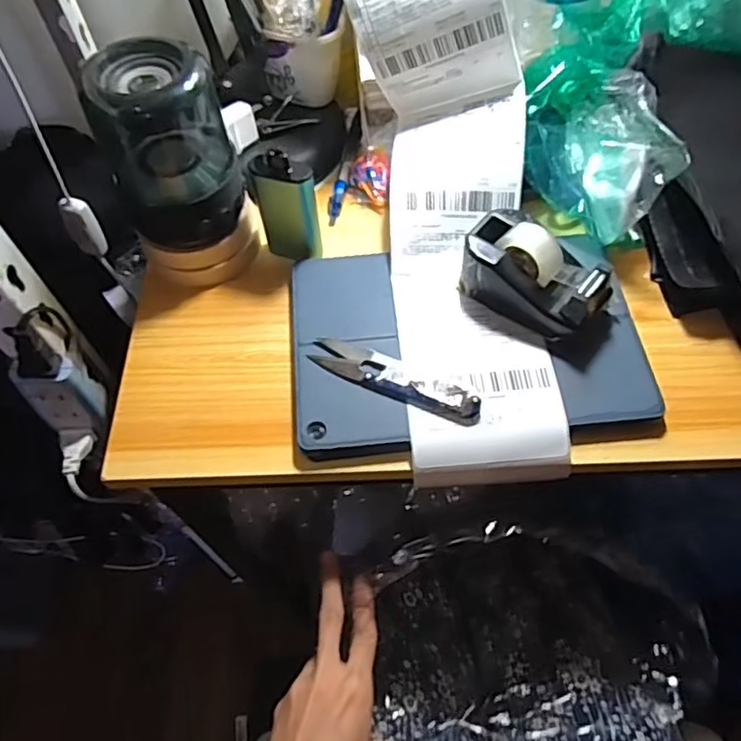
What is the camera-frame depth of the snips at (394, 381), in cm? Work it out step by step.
Edges: (313, 342), (480, 411)
Real size parallel to the image plane ≈ 12.2 cm
Size in the image = √((480 − 313)² + (411 − 342)²) = 181 px
Focal length ≈ 600 px
Distance from the camera = focal length × real size / size in the image = 600 × 12.2 / 181 = 40.4 cm
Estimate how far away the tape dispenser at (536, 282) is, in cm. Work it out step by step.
Edges: (467, 234), (594, 316)
Real size parallel to the image plane ≈ 10.5 cm
Size in the image = √((594 − 467)² + (316 − 234)²) = 151 px
Distance from the camera = focal length × real size / size in the image = 600 × 10.5 / 151 = 41.7 cm
